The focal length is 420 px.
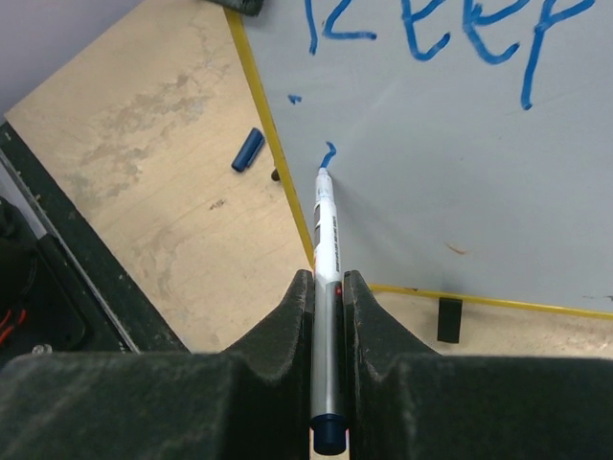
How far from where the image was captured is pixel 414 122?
0.556 feet

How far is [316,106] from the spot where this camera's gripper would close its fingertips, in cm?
8.8

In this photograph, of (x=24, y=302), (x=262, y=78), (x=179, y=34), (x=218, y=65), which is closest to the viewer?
(x=262, y=78)

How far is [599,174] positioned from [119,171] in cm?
39.7

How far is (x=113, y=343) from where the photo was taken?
0.32 meters

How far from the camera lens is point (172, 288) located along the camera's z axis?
1.099 ft

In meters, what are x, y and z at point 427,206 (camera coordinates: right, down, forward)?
(0.060, -0.011, 0.200)

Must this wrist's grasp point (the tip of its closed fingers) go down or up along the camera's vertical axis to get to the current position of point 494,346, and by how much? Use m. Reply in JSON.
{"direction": "down", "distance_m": 0.042}

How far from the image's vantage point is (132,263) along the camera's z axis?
0.36m

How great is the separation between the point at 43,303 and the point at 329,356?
1.098ft

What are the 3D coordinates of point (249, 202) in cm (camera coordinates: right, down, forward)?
(-4.7, -2.3, 35.1)

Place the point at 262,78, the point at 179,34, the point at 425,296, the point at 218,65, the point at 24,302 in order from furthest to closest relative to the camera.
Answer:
the point at 179,34
the point at 218,65
the point at 24,302
the point at 425,296
the point at 262,78

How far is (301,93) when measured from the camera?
178mm

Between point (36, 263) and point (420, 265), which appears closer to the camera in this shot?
point (420, 265)

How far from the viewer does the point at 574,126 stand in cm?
14.8

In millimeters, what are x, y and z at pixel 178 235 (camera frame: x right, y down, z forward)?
(-107, 5, 358)

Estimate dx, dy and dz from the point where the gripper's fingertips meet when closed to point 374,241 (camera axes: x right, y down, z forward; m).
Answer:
(0.030, -0.022, 0.085)

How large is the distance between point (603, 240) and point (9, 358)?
1.354 ft

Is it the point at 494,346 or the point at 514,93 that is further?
the point at 494,346

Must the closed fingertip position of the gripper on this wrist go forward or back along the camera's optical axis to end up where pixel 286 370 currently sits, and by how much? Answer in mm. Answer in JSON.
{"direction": "back", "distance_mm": 80}

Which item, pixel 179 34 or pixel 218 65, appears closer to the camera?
pixel 218 65

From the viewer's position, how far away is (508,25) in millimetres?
132

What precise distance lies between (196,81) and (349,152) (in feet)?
1.01

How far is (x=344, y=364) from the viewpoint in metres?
0.10

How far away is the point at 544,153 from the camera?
159 mm

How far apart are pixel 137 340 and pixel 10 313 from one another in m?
0.12

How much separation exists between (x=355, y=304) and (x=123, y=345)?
10.57 inches
